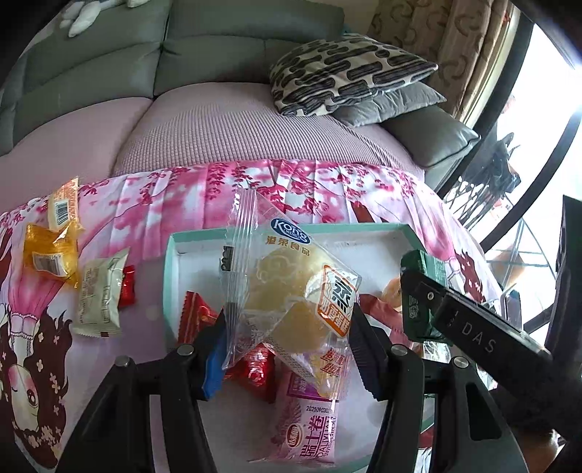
**Question:** From this vantage point, how far off is point (274,143)? Write numbers in words.
**Answer:** Fifteen inches.

**Question:** In three-dimensional space, how far apart are point (374,87) and point (179,234)? Write numbers in words.
**Answer:** Twenty inches.

**Question:** how about point (246,440), is it farther than 10 inches from the camera
**Answer:** No.

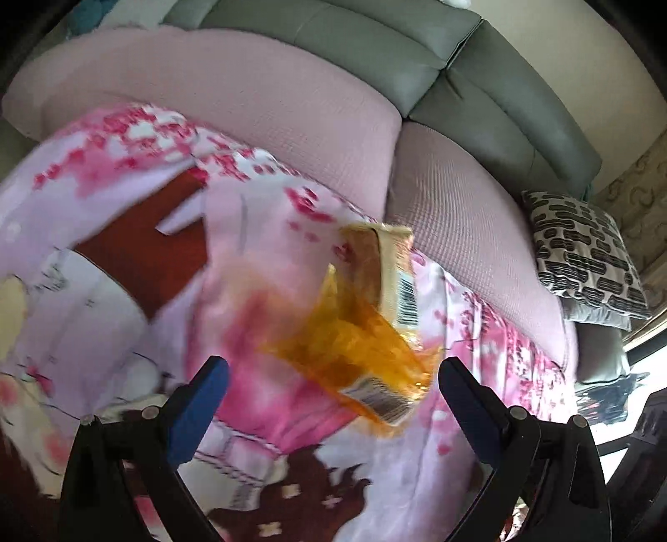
**Question:** From this vantage point, how far off is point (504,331)? Write numbers in words.
**Answer:** Eleven inches.

**Question:** In three-dimensional space, how far apart are point (466,462) and point (209,86)? Write numbers in words.
**Answer:** Twenty-one inches.

**Question:** how about point (502,377), is it farther than 20 inches from the camera
**Answer:** No.

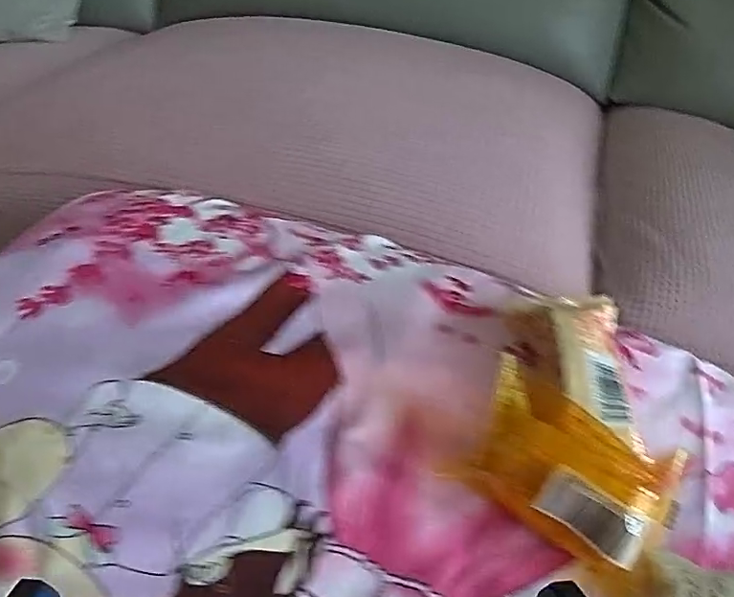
**Question:** From this vantage point, how far off is point (577,174)? Write numbers in words.
**Answer:** Twenty-three inches.

**Question:** In three-dimensional space, how far apart are point (682,388) and point (358,450)? Write numbers in words.
**Answer:** Eight inches.

**Question:** how about point (700,213), is it farther than 40 inches from the camera
**Answer:** No.

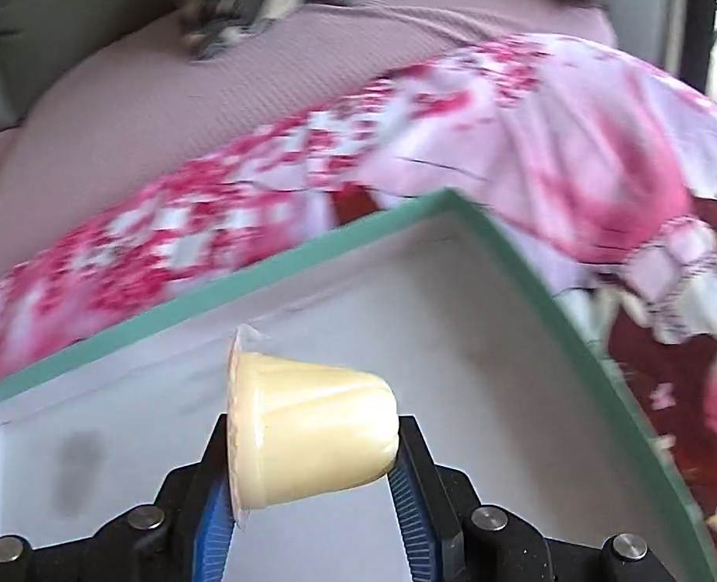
**Question:** From this vantage point, how far off is point (79,85)? Write numbers in words.
**Answer:** Twenty-two inches.

**Question:** In three-dimensional space, how far apart are point (43,57) and point (79,85)? Write numbers in words.
**Answer:** Nine inches.

**Question:** how about point (43,57), is it farther than 46 inches from the camera
**Answer:** No.

